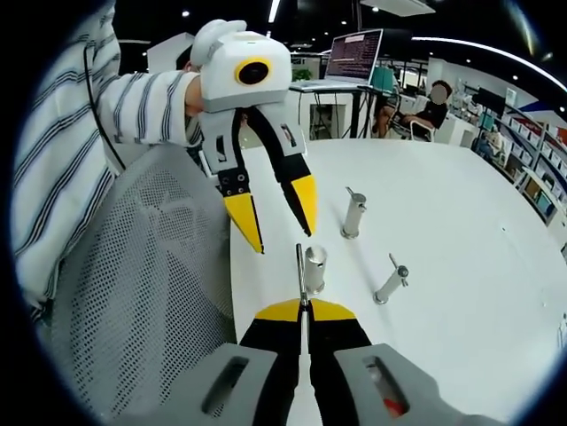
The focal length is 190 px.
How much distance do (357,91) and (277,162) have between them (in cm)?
55.1

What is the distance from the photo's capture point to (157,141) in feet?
0.584

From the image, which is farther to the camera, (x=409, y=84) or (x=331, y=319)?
(x=409, y=84)

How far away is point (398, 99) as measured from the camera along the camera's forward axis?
9.357 feet

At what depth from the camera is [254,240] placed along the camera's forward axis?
136 mm

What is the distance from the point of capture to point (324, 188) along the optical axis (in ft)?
1.127

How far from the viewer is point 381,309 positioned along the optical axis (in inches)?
6.96

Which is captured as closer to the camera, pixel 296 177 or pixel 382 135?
pixel 296 177

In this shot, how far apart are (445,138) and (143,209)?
3740 millimetres

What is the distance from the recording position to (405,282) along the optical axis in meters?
0.138

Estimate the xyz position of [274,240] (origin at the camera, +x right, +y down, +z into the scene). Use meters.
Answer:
(-0.028, 0.033, 0.256)

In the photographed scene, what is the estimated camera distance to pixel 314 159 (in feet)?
1.422

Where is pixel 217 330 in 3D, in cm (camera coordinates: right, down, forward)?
(-9.5, 13.9, 18.6)

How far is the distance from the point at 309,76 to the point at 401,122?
1626mm

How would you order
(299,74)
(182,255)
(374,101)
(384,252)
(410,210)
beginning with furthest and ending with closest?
(299,74) > (374,101) > (410,210) > (384,252) > (182,255)

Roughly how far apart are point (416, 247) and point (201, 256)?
1.009 ft

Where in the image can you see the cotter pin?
(300, 273)

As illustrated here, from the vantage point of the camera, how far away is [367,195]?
0.326m
